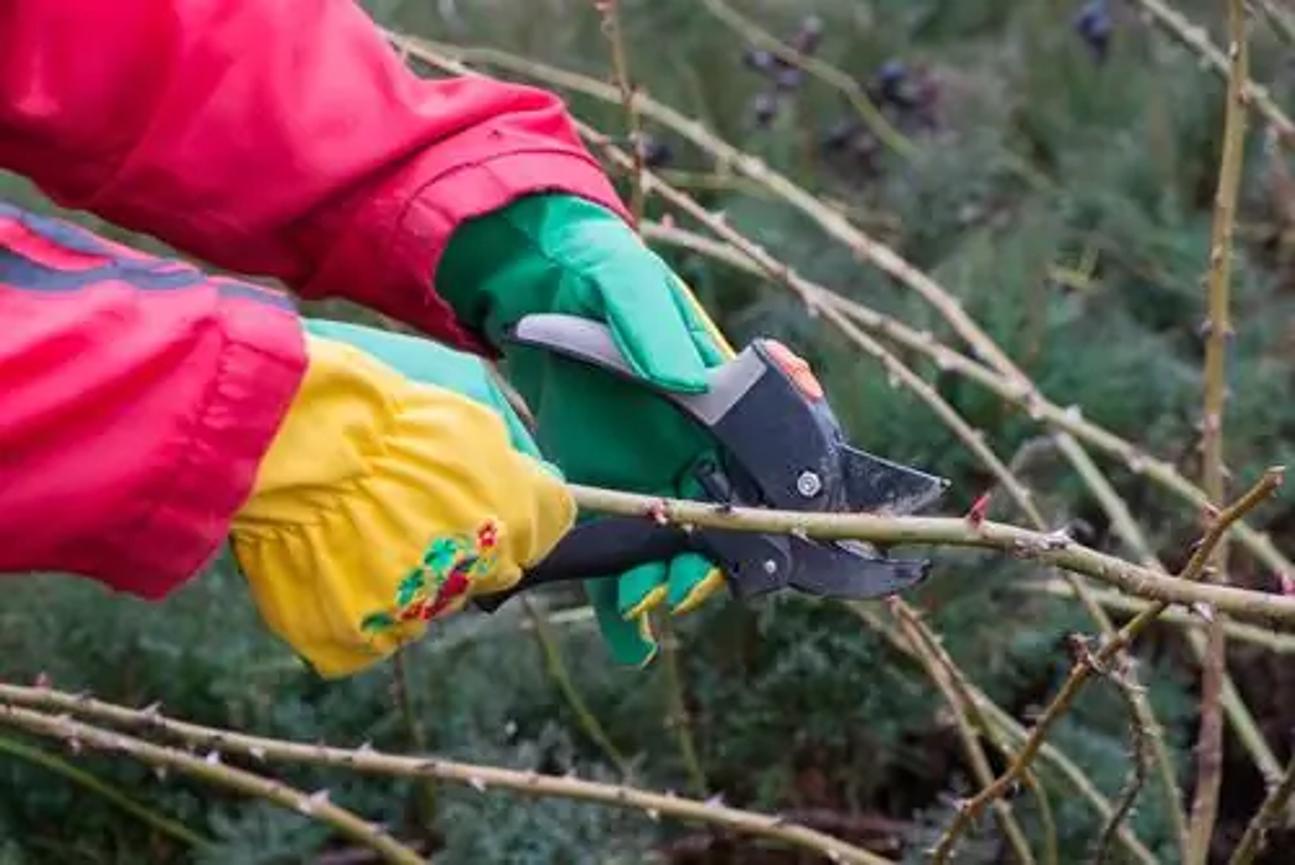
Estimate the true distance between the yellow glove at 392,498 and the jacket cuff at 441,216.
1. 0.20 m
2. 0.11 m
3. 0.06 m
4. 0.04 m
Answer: 1
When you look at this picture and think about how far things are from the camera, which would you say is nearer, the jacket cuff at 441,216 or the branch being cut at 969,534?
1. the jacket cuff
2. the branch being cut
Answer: 2
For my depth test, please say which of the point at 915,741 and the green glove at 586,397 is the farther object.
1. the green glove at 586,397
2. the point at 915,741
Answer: 2
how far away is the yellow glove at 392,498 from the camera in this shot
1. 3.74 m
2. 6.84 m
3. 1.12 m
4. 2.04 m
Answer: 3
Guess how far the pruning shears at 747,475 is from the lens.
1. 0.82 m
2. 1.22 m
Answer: 2
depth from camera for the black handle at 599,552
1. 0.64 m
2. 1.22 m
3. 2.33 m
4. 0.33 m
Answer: 2
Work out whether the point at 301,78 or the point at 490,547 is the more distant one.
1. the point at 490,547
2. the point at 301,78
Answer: 2
